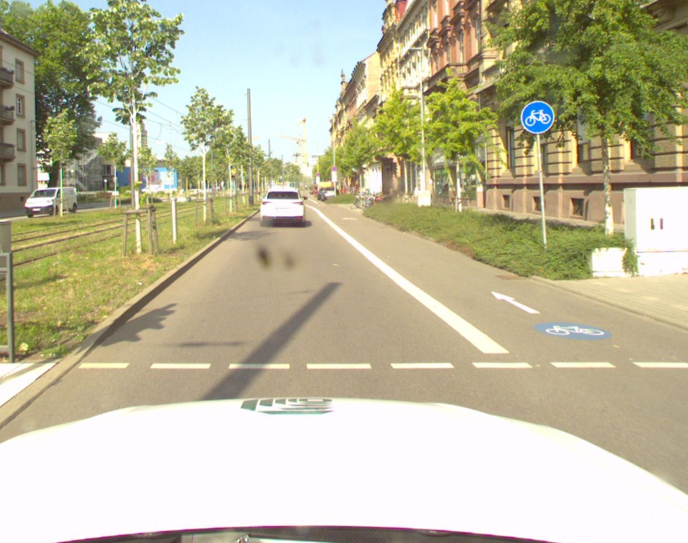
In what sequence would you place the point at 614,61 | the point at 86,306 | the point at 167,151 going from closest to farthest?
the point at 86,306, the point at 614,61, the point at 167,151

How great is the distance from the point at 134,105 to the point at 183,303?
590 cm

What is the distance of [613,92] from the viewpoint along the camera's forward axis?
10349 mm

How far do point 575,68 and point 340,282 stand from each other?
6480 millimetres

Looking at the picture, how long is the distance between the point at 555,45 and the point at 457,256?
4.84 meters

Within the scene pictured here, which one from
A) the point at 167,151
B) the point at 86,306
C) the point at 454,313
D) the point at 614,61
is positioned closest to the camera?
the point at 86,306

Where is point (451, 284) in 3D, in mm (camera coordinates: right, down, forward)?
(1632, 151, 9170)

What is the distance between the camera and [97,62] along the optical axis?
1029 cm

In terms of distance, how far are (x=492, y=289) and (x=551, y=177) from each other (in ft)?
52.7

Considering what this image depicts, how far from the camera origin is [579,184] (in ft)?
71.2

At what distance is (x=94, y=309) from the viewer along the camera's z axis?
648cm

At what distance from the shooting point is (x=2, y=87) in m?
43.0

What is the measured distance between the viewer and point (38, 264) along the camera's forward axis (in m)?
11.3

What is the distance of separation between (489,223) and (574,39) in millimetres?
6354

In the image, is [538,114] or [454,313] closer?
[454,313]

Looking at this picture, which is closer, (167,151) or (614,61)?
(614,61)

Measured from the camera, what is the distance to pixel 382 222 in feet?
84.2

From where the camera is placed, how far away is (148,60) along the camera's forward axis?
10805mm

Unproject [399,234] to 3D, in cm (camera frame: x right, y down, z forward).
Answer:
(175, -132, 1922)

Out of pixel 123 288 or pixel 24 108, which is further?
pixel 24 108

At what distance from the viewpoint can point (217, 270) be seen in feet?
32.8

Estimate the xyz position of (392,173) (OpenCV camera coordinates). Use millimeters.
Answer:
(4935, -10738, 60904)

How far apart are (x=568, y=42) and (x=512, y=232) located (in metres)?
4.09
